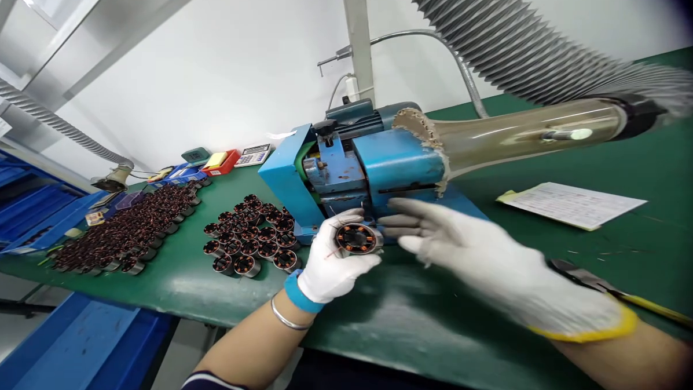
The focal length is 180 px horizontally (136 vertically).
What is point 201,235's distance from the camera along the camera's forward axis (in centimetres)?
45.2

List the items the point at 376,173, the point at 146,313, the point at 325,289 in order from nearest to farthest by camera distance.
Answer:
the point at 325,289, the point at 376,173, the point at 146,313

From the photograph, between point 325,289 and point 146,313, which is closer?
point 325,289

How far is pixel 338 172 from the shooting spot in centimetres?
28.0

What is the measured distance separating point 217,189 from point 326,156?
614 millimetres

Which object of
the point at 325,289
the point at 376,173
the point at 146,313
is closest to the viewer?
the point at 325,289

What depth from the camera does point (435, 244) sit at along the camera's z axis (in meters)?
0.206

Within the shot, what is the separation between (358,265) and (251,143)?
2.925ft

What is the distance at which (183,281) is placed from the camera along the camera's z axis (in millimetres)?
321

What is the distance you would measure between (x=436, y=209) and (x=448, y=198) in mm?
125

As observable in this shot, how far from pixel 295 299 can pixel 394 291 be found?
0.254 m

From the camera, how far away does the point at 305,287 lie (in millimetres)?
226

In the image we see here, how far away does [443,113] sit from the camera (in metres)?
0.812

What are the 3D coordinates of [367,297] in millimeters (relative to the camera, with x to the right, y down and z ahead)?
(32, 264, 412)

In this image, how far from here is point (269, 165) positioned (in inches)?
8.91

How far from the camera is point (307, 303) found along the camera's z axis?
0.729ft

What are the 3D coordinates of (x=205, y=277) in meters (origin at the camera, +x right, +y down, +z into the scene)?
(-0.300, 0.250, 0.333)

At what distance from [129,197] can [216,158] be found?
57.0cm

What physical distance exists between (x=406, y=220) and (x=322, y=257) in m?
0.119

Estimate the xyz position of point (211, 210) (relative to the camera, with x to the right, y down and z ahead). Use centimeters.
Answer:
(-47.9, 7.9, 55.6)

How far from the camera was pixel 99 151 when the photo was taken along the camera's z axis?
1.708ft
